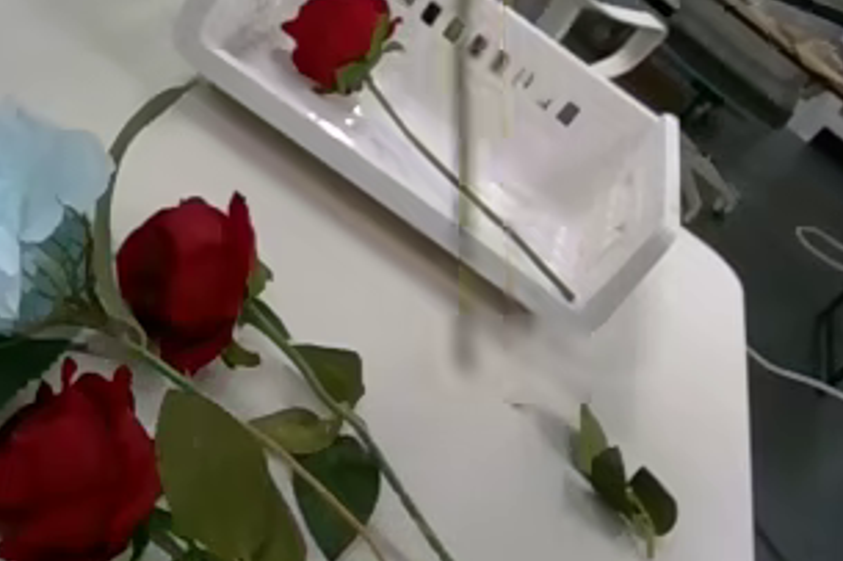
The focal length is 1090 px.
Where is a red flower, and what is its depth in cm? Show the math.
Position in the image: (341, 26)
Opposite edges: (308, 1), (372, 65)
Span in the image = sqrt((372 - 308)^2 + (65 - 1)^2) = 91 px
Actual span: about 7.4 cm
Distance = focal length * actual span / span in the image = 1090 * 7.4 / 91 = 88.6 cm
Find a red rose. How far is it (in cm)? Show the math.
Position in the image: (64, 487)
Opposite edges: (1, 557), (133, 412)
Span in the image = sqrt((133 - 1)^2 + (557 - 412)^2) = 196 px
Actual span: about 7.0 cm
Distance = focal length * actual span / span in the image = 1090 * 7.0 / 196 = 38.9 cm
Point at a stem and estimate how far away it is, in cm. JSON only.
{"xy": [371, 89], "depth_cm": 92.7}
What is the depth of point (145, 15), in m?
0.817
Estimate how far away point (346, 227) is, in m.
0.744
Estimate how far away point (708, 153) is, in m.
4.421
